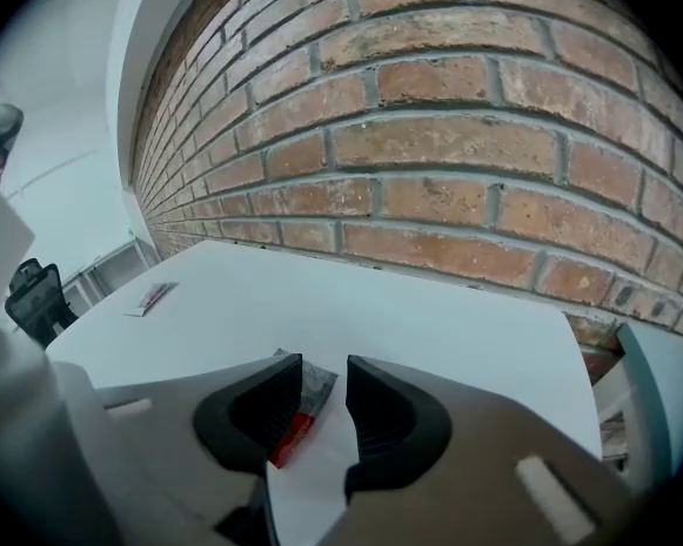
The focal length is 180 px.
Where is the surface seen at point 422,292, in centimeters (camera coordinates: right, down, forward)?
(9.1, 2.2, 18.9)

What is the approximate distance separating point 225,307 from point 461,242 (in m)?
0.28

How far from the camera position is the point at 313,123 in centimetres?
17.1

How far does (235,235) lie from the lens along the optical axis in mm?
373

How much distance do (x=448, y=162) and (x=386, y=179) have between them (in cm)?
6.3

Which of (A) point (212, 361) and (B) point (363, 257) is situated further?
(B) point (363, 257)

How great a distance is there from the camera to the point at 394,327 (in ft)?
0.51

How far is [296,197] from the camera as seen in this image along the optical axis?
0.783 feet

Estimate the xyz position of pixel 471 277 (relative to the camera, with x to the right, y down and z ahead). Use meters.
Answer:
(0.147, 0.005, 0.177)

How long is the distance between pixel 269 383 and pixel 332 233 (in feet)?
0.67

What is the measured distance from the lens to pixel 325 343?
0.488 ft

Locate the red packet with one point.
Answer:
(292, 433)

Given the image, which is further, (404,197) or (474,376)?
(404,197)

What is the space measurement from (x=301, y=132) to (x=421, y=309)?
0.813 feet

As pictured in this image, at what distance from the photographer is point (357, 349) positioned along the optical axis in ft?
0.46

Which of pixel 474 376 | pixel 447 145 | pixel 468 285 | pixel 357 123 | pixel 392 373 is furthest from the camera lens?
pixel 468 285

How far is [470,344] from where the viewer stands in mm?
127

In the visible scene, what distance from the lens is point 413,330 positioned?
150 mm
